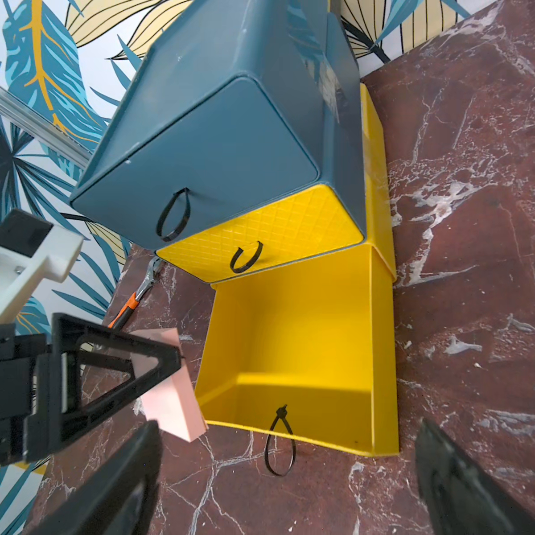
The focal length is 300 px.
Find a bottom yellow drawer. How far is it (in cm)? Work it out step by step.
Location: (300, 335)
Edges: (203, 355), (394, 348)
Size in pixels = √((394 − 203)² + (355 − 348)²) = 191 px
True size ≈ 18.8 cm
Depth = focal length × true size / size in pixels = 300 × 18.8 / 191 = 29.5 cm
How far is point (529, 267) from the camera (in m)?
0.236
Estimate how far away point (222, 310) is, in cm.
33.4
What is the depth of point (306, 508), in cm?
25.4
